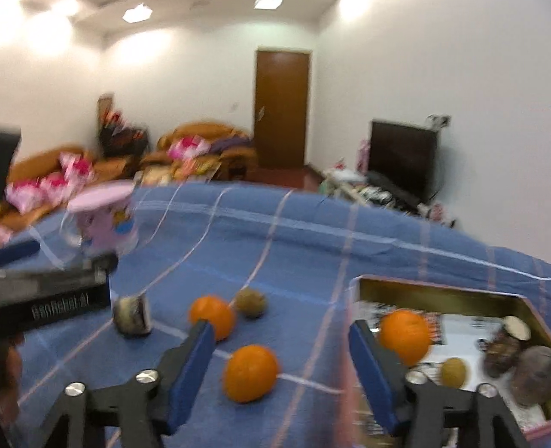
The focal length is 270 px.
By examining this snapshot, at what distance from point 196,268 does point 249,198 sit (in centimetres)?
11.8

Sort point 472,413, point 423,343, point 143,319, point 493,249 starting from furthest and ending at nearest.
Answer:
point 493,249, point 143,319, point 423,343, point 472,413

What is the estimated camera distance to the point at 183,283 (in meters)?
0.26

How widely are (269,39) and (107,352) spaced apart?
4.61 m

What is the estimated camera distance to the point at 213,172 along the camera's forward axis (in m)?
2.19

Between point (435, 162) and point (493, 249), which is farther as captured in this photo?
point (435, 162)

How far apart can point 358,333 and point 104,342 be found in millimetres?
207

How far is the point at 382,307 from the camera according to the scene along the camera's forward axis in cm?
21.8

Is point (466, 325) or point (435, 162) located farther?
point (435, 162)

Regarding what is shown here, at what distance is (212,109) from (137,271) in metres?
4.14

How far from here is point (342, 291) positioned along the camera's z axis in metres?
0.26

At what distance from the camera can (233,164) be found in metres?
3.18

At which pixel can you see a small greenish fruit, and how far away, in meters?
(454,371), 0.138 meters

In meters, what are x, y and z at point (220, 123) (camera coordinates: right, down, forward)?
(-0.821, -1.534, 3.733)

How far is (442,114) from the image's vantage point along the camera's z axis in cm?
128.9

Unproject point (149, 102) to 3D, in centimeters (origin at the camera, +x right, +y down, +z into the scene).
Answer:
(-201.8, -203.3, 362.1)

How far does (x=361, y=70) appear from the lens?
231.6 cm

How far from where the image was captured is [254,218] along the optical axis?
0.33 metres
